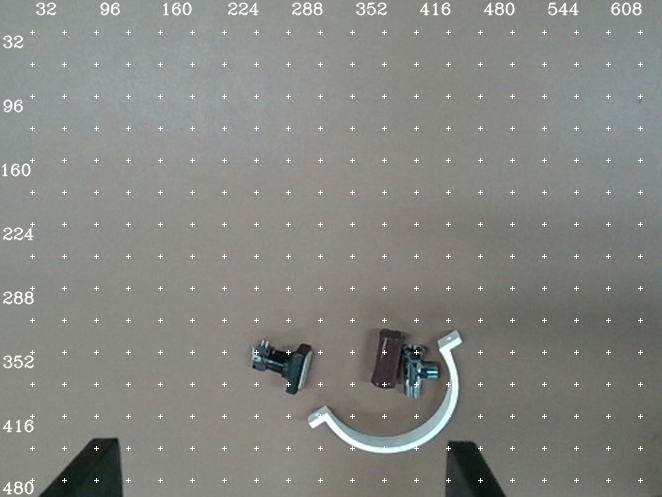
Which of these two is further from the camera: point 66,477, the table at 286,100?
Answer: table at 286,100
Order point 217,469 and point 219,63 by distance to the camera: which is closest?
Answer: point 219,63
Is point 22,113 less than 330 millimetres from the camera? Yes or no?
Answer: no
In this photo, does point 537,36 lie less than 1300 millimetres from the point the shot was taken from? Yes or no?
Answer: yes
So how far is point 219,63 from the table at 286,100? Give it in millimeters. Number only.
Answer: 80
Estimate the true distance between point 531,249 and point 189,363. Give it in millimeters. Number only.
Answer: 410
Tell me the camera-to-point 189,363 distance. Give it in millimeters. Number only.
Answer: 644
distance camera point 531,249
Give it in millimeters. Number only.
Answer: 607
